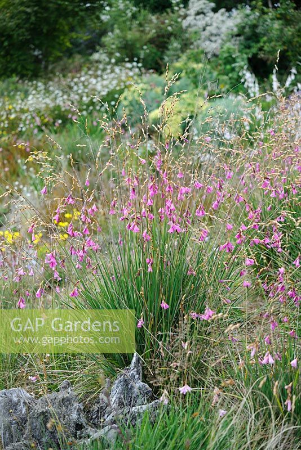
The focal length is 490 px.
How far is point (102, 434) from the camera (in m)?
1.97
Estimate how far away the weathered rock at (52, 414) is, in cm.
213.7
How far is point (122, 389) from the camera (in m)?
2.27
